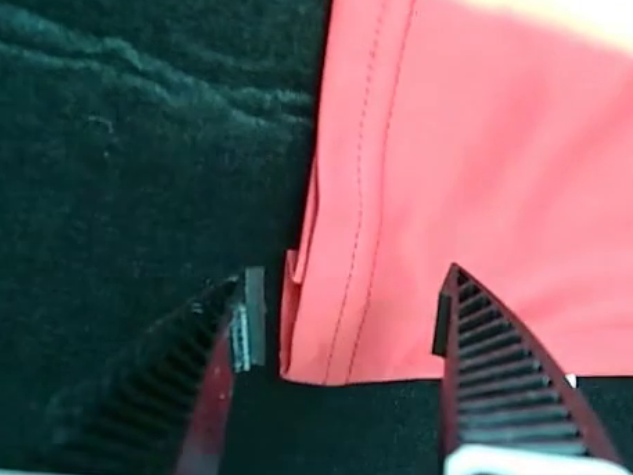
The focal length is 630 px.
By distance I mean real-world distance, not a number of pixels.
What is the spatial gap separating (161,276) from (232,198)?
2.8cm

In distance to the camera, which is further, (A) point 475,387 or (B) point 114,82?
(B) point 114,82

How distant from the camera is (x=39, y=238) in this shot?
0.158 meters

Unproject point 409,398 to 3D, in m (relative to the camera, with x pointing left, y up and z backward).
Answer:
(-0.027, -0.047, -0.189)

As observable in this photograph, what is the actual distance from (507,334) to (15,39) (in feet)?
0.392

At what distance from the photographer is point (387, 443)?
196mm

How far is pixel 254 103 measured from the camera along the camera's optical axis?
146 mm

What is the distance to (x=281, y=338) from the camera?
0.549 ft

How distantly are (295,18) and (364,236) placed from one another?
0.053 meters

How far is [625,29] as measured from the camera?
0.480 ft

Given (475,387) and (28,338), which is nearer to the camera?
(475,387)

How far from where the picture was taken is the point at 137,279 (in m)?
0.164

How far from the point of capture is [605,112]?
0.151 meters

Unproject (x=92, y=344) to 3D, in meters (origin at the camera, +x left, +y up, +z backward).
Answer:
(0.061, -0.029, -0.172)

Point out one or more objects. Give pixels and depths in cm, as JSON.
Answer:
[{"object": "red shirt", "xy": [533, 155], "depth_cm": 15.2}]

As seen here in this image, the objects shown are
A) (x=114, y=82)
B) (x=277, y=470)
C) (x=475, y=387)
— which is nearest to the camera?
(x=475, y=387)

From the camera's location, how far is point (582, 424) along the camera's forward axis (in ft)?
0.291

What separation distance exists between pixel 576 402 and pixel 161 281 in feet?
0.349
